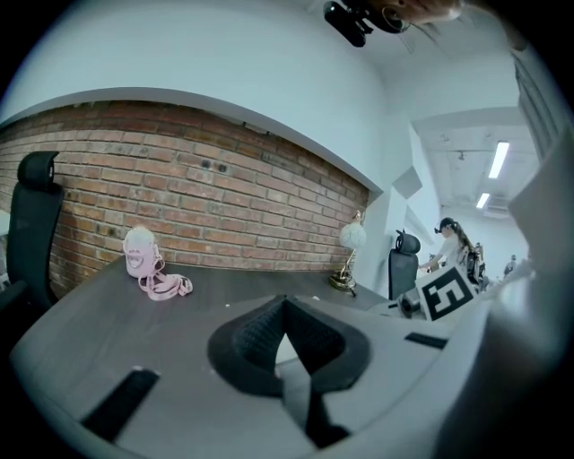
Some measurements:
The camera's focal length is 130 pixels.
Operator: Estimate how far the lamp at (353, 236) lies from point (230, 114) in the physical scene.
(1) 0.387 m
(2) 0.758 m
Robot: 2
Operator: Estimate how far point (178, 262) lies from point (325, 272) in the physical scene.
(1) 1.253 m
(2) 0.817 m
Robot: 2
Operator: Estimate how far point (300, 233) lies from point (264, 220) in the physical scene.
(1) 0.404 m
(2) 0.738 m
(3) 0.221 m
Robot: 3
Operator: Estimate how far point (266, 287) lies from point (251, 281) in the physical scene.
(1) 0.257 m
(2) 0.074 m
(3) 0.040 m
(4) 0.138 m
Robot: 2
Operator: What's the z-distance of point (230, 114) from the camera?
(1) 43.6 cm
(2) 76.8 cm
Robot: 1
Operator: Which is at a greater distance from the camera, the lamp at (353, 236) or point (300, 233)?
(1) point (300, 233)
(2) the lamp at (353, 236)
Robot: 1
